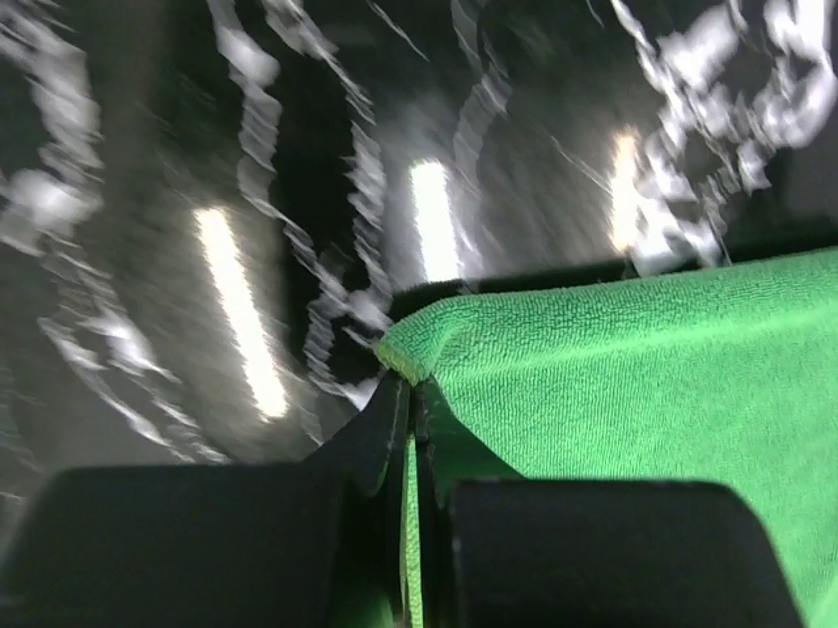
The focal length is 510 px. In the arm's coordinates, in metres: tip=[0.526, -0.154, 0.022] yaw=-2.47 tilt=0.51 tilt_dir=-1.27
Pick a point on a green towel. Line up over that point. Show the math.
Green towel: at (688, 376)
Spot straight below the gripper: (410, 374)
Gap right in the picture ≈ 0.090 m
Gap up in the picture ≈ -0.005 m
Picture right, in the arm's axes = (cos(yaw), sin(yaw)) = (cos(-2.47), sin(-2.47)) = (-0.783, -0.622)
Picture up, in the arm's axes = (-sin(yaw), cos(yaw)) = (0.622, -0.783)
Move = gap right × picture right + gap up × picture up = 0.090 × (-0.783, -0.622) + (-0.005) × (0.622, -0.783) = (-0.074, -0.052) m
Goal = tip + move = (0.526, -0.154) + (-0.074, -0.052) = (0.452, -0.206) m
Distance to move = √((-0.074)² + (-0.052)²) = 0.090 m
Lined up before moving (within 0.02 m)? 0.090 ≥ 0.02, so no
